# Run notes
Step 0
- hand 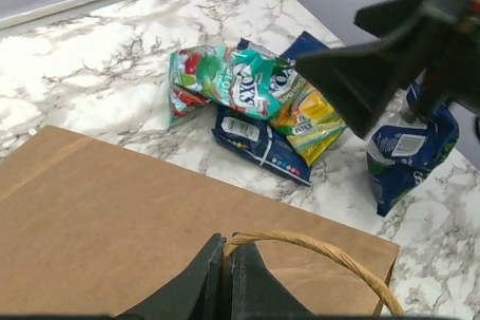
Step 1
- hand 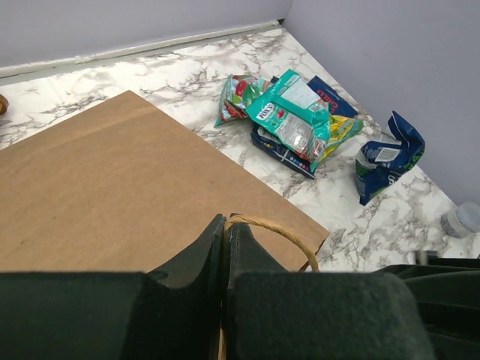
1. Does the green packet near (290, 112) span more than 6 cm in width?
yes
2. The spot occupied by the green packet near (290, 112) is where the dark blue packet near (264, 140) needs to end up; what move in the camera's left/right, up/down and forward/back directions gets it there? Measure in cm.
4.5 cm right, 4.8 cm up, 1.3 cm back
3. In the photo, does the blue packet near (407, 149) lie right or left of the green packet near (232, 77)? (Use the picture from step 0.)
right
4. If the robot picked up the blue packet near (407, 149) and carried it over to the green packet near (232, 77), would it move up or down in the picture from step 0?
up
